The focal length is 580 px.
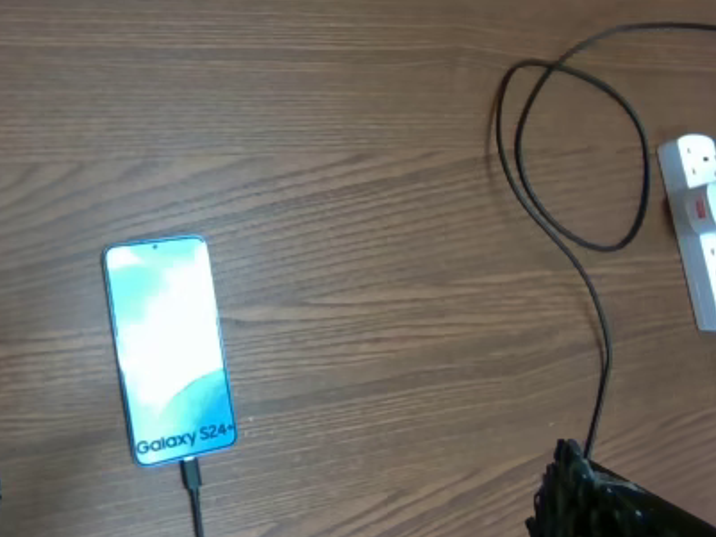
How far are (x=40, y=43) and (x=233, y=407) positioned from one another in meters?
0.30

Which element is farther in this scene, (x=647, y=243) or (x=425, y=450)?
(x=647, y=243)

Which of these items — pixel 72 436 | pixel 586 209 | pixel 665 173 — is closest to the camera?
pixel 72 436

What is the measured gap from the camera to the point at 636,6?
2.302 feet

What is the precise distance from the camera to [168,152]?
43.2 centimetres

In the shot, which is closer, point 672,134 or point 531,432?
point 531,432

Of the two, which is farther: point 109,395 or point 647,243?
point 647,243

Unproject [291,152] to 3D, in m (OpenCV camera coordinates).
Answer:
(-0.056, -0.096, 0.480)

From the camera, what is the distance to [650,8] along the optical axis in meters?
0.71

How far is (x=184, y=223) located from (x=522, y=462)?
36.3 cm

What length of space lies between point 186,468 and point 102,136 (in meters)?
0.25

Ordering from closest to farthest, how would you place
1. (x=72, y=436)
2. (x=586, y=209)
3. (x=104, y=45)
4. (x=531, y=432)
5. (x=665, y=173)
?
(x=72, y=436) < (x=104, y=45) < (x=531, y=432) < (x=586, y=209) < (x=665, y=173)

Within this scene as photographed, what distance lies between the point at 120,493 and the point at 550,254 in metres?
0.44

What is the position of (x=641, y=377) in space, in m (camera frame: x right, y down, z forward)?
(0.279, 0.109, 0.621)

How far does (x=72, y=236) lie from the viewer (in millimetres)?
391

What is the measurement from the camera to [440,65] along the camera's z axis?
56.4 cm

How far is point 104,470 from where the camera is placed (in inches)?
14.93

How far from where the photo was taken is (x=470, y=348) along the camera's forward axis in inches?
20.93

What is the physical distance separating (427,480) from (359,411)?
85 millimetres

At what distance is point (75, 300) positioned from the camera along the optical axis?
38.5cm

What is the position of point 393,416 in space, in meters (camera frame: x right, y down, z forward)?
(0.028, 0.123, 0.487)

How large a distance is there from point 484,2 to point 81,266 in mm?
464

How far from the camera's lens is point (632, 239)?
64.4 centimetres
